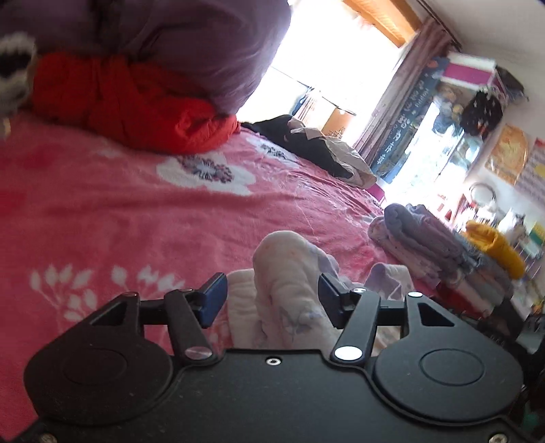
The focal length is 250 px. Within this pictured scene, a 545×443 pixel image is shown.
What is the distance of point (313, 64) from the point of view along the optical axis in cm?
289.9

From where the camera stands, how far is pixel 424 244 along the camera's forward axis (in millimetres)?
539

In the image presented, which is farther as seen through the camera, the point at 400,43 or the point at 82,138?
the point at 400,43

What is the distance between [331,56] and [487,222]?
277.2cm

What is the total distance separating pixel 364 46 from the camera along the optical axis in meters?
2.725

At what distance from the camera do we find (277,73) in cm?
296.7

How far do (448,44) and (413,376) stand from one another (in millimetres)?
3000

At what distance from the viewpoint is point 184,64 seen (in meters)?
0.383

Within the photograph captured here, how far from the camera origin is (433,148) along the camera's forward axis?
1.741m

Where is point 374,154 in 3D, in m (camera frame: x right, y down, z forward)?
(0.949, -0.612, 2.219)

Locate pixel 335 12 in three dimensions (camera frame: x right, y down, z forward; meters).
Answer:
(0.813, -2.764, 2.478)

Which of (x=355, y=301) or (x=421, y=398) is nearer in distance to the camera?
(x=421, y=398)

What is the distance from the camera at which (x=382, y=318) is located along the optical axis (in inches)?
3.56

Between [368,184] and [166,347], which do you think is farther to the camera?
[368,184]

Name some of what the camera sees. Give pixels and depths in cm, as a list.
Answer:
- pink bedspread (136, 218): 24.7 cm

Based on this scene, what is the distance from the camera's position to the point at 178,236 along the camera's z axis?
0.869ft

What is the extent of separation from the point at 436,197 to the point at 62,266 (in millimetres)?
2063

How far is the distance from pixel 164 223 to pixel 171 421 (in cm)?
25.6
